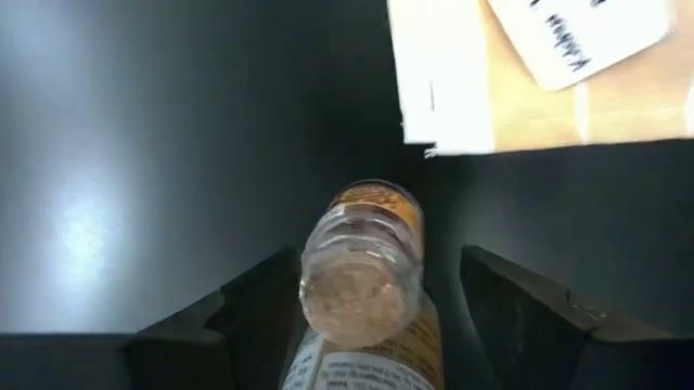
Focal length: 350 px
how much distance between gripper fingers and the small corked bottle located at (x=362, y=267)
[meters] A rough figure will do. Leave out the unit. 0.01
